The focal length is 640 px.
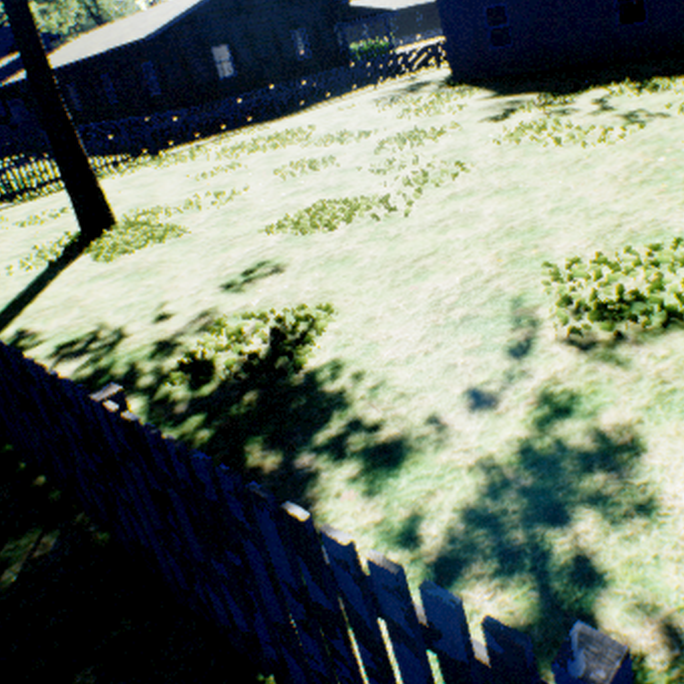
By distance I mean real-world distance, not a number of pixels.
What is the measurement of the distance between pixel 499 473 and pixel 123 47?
30974 millimetres

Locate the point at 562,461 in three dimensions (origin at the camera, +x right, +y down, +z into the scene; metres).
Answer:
(1.33, 0.69, 3.90)

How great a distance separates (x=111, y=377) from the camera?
6.76 meters

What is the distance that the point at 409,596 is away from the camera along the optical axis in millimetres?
1851

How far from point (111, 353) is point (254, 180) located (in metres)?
8.39

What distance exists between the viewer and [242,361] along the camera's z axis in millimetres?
6299

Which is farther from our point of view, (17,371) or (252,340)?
(252,340)

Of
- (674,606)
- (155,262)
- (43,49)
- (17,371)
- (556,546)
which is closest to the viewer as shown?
(674,606)

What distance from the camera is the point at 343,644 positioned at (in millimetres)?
2316

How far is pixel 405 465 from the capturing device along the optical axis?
4290 millimetres

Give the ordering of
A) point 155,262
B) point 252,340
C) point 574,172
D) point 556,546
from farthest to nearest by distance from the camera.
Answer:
1. point 155,262
2. point 574,172
3. point 252,340
4. point 556,546

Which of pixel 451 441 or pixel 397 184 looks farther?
pixel 397 184

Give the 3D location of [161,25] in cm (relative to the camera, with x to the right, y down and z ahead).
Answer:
(-806, -1423, 2775)

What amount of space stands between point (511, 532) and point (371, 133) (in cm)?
1505

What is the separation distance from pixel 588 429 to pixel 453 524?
3.57 ft

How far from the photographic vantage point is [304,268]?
8238mm

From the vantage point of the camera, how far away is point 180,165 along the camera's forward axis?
788 inches

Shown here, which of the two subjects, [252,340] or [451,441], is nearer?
[451,441]

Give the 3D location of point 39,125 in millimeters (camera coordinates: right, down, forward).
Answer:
(-22035, -16044, 47380)

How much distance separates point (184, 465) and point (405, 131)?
1476 cm

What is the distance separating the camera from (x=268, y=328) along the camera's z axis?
6.82 m

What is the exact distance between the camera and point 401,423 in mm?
4706

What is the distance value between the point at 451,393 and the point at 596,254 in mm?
2543
